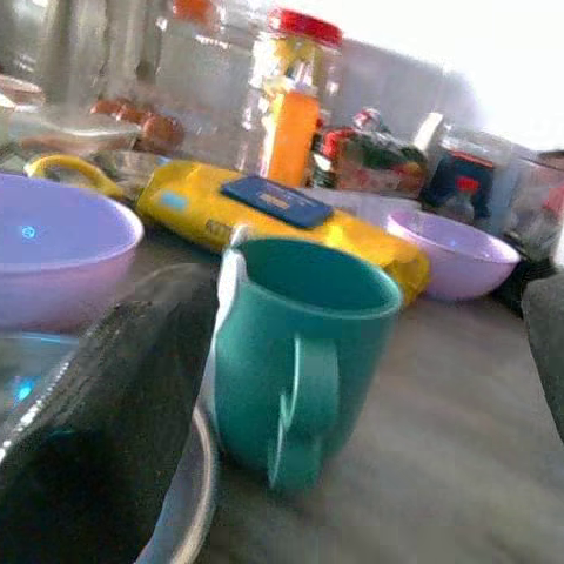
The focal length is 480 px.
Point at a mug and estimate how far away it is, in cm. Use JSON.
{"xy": [307, 314], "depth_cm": 17.6}
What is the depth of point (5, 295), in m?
0.208
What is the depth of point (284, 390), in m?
0.184
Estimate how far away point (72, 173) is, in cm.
36.4
